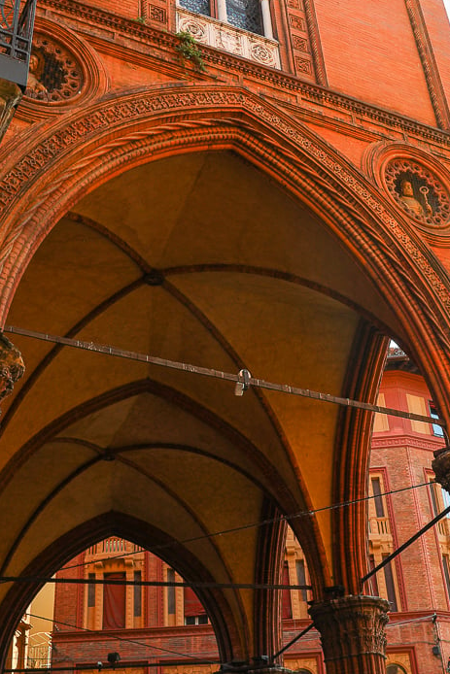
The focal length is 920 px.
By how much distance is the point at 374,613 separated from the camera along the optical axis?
12.5 meters

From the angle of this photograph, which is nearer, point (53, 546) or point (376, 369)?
point (376, 369)

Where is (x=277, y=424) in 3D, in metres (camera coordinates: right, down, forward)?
(0.76, 1.27, 13.64)

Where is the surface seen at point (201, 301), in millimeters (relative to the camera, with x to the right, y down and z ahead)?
(-334, -508, 13129)

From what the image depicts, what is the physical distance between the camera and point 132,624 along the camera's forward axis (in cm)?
2329

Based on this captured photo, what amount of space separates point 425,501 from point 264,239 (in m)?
13.0

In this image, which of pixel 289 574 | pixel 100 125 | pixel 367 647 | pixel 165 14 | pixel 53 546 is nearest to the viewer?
pixel 100 125

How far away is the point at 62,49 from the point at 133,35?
955mm

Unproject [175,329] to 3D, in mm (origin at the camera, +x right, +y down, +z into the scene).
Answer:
(-737, -112, 13693)

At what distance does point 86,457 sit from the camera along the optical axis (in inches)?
639

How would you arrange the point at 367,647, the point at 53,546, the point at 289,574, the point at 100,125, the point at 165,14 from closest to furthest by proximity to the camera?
the point at 100,125, the point at 165,14, the point at 367,647, the point at 53,546, the point at 289,574

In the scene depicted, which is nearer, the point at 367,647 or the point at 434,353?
the point at 434,353

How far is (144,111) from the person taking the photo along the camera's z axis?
9.21 meters

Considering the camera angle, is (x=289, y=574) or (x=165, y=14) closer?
(x=165, y=14)

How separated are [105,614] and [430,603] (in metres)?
7.90

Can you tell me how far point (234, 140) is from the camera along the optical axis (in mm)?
9997

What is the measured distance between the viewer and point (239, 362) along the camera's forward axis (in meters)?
13.5

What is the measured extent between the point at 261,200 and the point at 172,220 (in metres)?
1.25

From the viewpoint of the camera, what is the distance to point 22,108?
27.8 ft

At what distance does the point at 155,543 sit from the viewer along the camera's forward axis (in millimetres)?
17794

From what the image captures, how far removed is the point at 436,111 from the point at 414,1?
2.17 metres

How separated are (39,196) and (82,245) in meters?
3.95

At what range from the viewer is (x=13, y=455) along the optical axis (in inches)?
555
